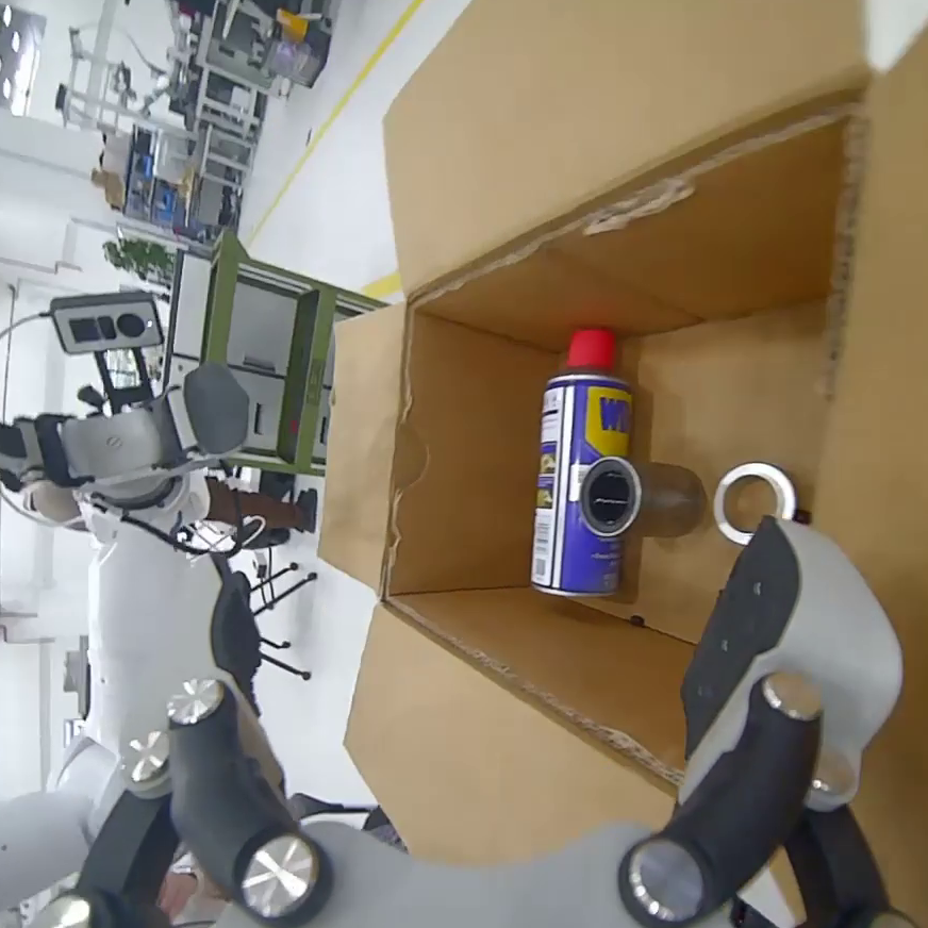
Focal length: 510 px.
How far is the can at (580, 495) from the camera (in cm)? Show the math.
Real span ≈ 15.6 cm
Edge pixels: (574, 595), (589, 373)
Apparent span = sqrt((589 - 574)^2 + (595 - 373)^2) = 223 px
Depth = focal length * real span / apparent span = 510 * 15.6 / 223 = 35.7 cm
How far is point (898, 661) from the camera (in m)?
0.073
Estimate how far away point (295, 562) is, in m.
3.192
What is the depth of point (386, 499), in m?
0.400
